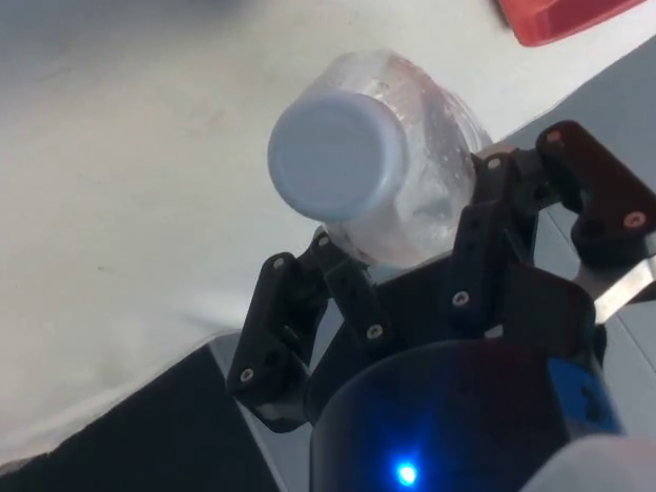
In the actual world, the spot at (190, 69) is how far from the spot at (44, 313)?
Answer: It's about 25.0 centimeters.
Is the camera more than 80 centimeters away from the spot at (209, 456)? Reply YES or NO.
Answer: YES.
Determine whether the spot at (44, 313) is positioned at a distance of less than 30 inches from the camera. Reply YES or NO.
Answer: YES.
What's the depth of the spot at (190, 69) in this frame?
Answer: 28.4 centimeters or so.
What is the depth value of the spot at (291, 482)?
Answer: It's roughly 133.8 centimeters from the lens.
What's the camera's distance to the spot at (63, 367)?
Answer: 59.1 centimeters, roughly.
